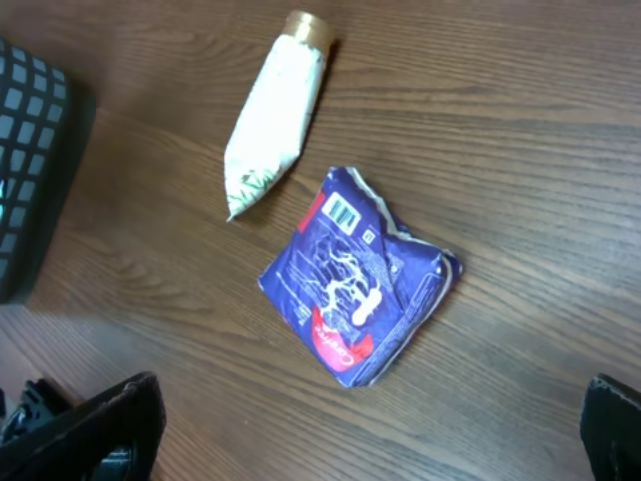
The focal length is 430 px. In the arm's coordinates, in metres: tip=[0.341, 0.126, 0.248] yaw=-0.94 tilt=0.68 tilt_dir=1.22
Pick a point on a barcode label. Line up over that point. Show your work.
Barcode label: at (337, 211)
Where the gripper would land: (510, 323)
Error right in the image ≈ -0.118 m
Error up in the image ≈ 0.084 m
Image right, in the arm's axes = (cos(yaw), sin(yaw)) = (cos(-0.94), sin(-0.94)) = (0.590, -0.808)
Image up, in the arm's axes = (-sin(yaw), cos(yaw)) = (0.808, 0.590)
Move = error right × image right + error up × image up = -0.118 × (0.590, -0.808) + 0.084 × (0.808, 0.590) = (-0.002, 0.145) m
Target = tip + move = (0.341, 0.126) + (-0.002, 0.145) = (0.339, 0.271) m
Distance to move = √((-0.002)² + 0.145²) = 0.145 m
Lined up before the move (within 0.02 m)? 0.145 ≥ 0.02, so no
